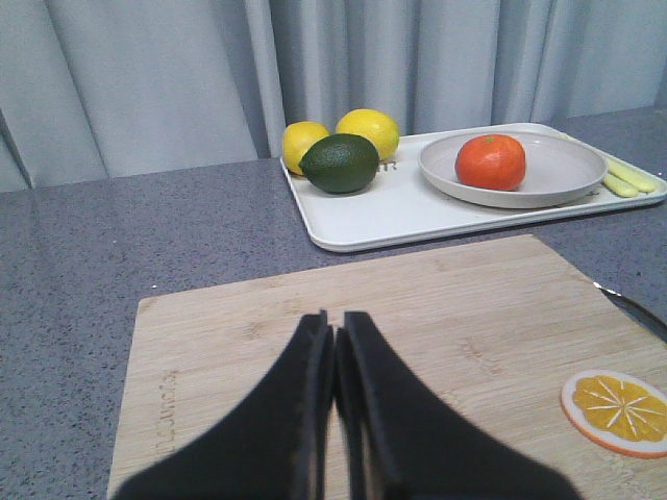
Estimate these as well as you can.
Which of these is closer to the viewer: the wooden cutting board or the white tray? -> The wooden cutting board
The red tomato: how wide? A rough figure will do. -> Around 3 in
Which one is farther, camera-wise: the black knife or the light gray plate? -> The light gray plate
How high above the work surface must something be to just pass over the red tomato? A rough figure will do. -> Around 2 in
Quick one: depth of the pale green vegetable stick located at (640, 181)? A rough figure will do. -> Around 21 in
